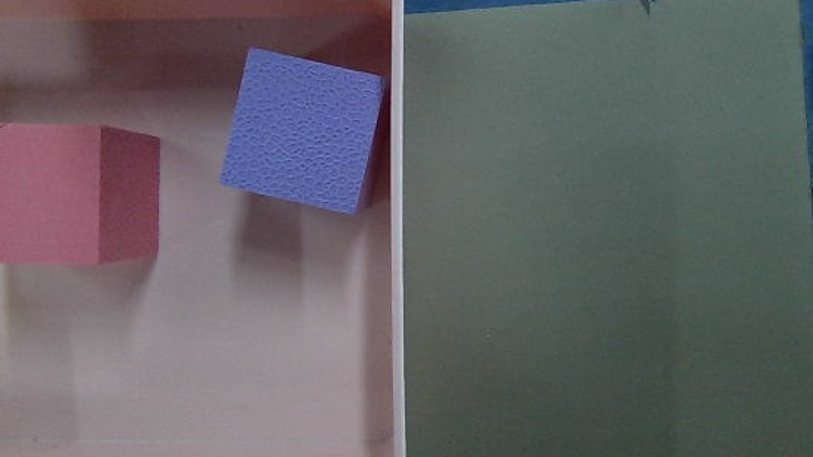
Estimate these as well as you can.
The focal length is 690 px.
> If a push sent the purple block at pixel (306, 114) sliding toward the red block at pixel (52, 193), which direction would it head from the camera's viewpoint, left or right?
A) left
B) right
A
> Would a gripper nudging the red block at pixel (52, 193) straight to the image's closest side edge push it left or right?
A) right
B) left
B
